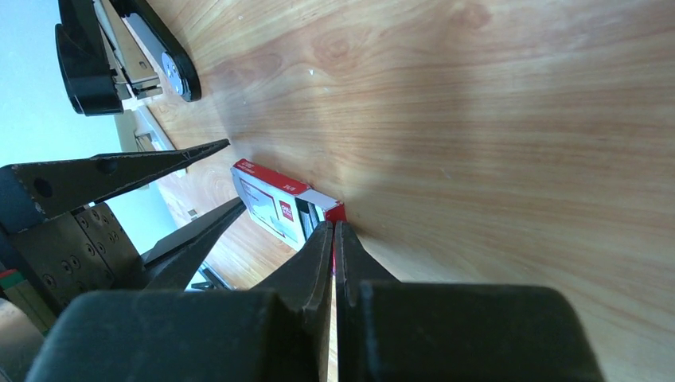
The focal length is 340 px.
> Which is more near to the fingers, the stapler at (108,73) or the red-and-white box at (289,207)?
The red-and-white box.
